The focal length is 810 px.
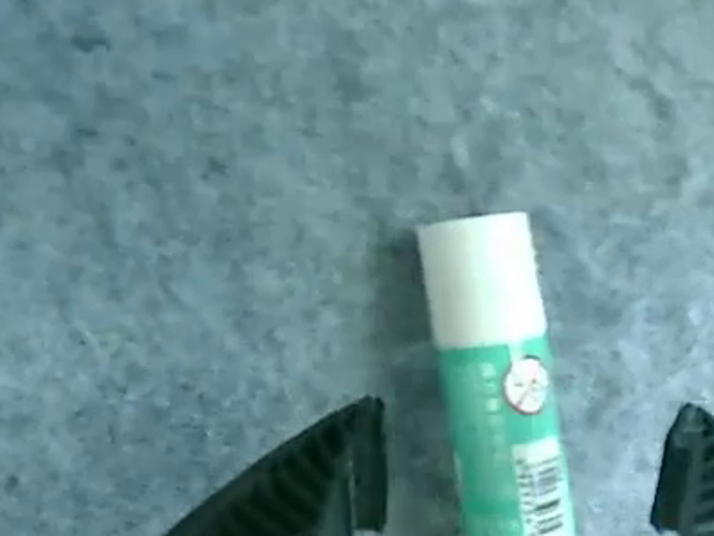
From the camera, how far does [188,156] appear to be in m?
0.147

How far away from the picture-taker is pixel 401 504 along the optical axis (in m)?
0.158

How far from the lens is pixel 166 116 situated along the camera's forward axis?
0.478 feet

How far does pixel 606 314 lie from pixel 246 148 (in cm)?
7.5

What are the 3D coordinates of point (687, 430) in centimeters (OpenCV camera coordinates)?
(4.8, 2.4, 11.4)

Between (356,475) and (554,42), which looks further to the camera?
(554,42)

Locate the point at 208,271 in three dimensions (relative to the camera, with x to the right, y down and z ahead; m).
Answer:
(-0.027, 0.001, 0.150)

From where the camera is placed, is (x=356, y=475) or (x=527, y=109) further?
(x=527, y=109)

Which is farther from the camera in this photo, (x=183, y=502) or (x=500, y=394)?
(x=183, y=502)

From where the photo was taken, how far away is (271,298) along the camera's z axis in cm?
15.1

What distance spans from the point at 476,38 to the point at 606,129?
0.030 meters

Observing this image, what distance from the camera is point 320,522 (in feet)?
0.330

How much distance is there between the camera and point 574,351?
6.10 inches

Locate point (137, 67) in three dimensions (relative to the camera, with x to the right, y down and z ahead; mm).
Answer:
(-37, -34, 145)

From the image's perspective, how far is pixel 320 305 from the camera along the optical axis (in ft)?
0.498

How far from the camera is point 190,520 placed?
99 mm

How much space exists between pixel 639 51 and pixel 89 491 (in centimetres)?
13.0

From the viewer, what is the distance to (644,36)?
148 mm

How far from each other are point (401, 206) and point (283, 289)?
0.086 ft

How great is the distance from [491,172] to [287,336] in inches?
1.91

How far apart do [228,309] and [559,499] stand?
0.068 m
